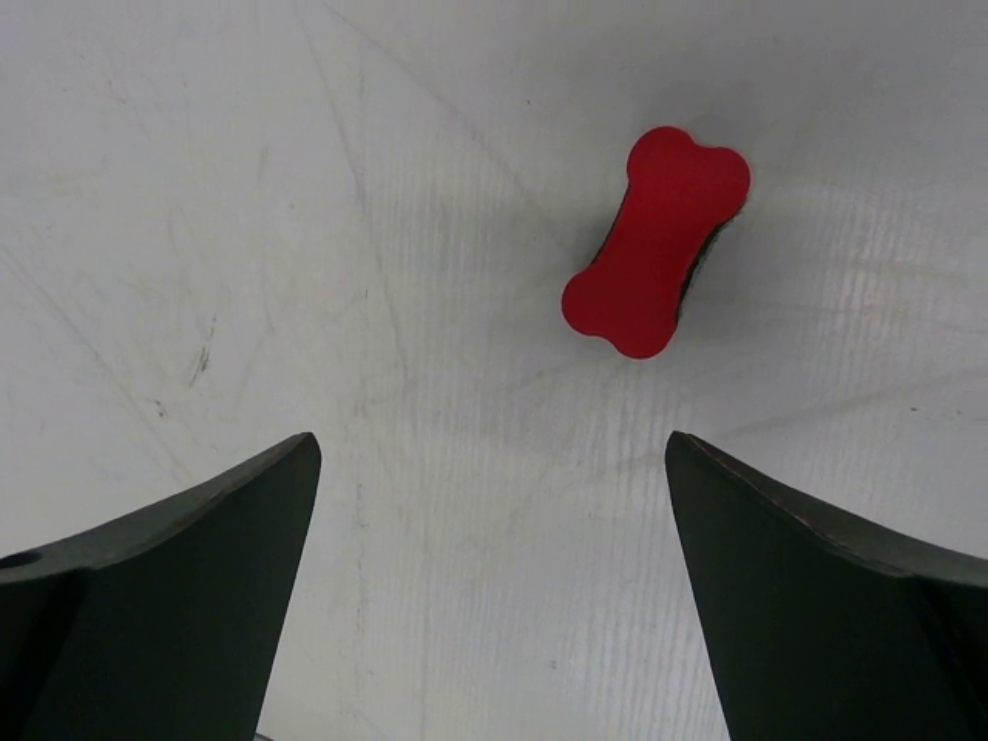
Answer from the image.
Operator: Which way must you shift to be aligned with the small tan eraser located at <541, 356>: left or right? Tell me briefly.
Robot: This image doesn't seem to have a small tan eraser in it.
